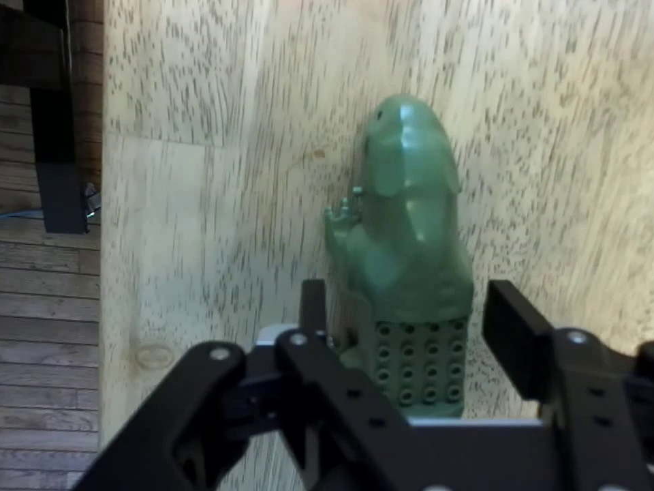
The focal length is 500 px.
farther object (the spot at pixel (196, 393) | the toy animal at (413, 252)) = toy animal at (413, 252)
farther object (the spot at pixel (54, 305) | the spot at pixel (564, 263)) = spot at pixel (54, 305)
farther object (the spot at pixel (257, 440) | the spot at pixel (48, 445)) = spot at pixel (48, 445)
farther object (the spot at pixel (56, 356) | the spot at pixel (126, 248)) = spot at pixel (56, 356)
